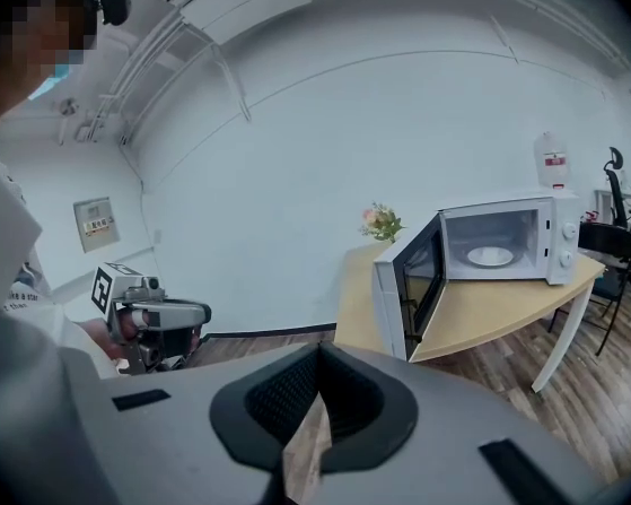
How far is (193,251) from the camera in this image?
5.235 feet

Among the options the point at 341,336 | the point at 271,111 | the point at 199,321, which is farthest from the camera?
the point at 271,111

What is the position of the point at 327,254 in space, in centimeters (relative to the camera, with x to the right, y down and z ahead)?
(9.2, 1.7, 126.9)

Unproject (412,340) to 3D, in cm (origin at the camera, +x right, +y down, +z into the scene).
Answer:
(17.7, 16.0, 26.4)

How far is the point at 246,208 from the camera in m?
1.33

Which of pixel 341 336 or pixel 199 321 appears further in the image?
pixel 341 336

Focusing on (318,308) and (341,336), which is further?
(318,308)

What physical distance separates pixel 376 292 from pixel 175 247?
2.22m

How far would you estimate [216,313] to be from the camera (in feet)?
5.74

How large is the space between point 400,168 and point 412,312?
1078mm

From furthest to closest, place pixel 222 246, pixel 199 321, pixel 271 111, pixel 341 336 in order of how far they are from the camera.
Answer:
pixel 222 246 → pixel 271 111 → pixel 341 336 → pixel 199 321

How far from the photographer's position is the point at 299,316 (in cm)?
147.5

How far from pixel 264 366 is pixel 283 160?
1.33m

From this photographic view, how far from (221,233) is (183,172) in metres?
0.81

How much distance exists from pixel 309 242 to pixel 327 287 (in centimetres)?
38.6

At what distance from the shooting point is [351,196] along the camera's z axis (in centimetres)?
112.6

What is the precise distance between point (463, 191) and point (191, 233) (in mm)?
2392

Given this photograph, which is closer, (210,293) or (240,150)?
(240,150)

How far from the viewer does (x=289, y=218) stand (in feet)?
4.16

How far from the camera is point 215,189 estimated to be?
135.8 cm

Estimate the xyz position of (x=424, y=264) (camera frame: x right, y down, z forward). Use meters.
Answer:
(0.231, 0.025, 0.323)

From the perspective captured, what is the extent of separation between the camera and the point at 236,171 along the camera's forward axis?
1.27 m

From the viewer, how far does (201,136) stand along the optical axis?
4.178ft
